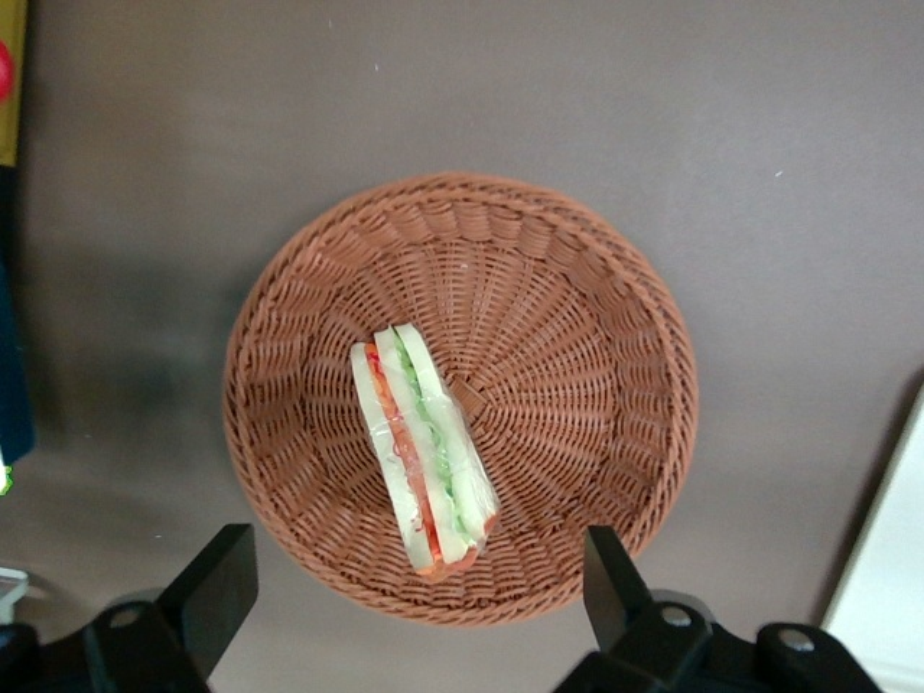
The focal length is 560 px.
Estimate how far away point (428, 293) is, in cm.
36.9
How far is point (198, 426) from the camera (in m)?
0.408
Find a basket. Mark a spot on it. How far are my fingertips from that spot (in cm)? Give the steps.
Where the fingertips would meet: pixel (424, 533), depth ≈ 16.3 cm
Basket: pixel (607, 289), depth ≈ 34.4 cm
Ahead = object depth − fingertip depth = 34.4 − 16.3 = 18.1 cm
Right of the fingertips ≈ 9.9 cm
Down from the fingertips ≈ -9.2 cm
Straight-line distance = √(ahead² + right² + down²) = √(18.1² + 9.9² + (-9.2)²) = 22.6 cm
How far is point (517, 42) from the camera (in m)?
0.347
